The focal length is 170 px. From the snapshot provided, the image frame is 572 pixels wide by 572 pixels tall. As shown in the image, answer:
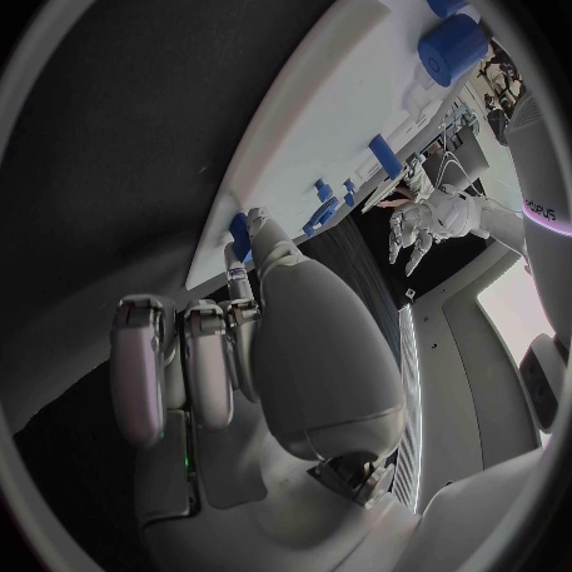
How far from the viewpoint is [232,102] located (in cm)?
5.1

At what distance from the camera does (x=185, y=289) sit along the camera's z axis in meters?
0.18

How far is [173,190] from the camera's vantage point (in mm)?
66

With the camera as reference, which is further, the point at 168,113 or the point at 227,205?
the point at 227,205

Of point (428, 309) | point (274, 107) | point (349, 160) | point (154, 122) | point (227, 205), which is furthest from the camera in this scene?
point (428, 309)

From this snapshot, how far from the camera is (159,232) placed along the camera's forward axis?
0.261 feet

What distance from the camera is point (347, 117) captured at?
2.98 inches

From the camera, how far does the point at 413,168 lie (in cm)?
107.1

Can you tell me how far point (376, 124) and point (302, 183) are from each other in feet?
0.26

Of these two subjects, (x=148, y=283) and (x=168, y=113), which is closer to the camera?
(x=168, y=113)

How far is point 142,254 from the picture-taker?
3.16 inches

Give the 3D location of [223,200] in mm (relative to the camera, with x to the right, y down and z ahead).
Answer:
(-38, -42, 95)

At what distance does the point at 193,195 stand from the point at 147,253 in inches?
1.72

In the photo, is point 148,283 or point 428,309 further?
point 428,309

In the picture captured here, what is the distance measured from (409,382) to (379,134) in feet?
6.91

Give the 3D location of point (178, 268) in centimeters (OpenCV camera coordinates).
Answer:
(-9.4, -1.2, 12.9)

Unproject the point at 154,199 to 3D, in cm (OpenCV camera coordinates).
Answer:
(-6.2, -3.3, 6.1)

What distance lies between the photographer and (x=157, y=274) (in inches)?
4.30

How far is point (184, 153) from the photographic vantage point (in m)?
0.06

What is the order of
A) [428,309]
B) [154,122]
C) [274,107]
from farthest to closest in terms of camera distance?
[428,309] > [274,107] > [154,122]

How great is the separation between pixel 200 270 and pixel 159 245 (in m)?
0.07

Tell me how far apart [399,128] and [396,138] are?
0.055 feet

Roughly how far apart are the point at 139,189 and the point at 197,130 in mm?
32
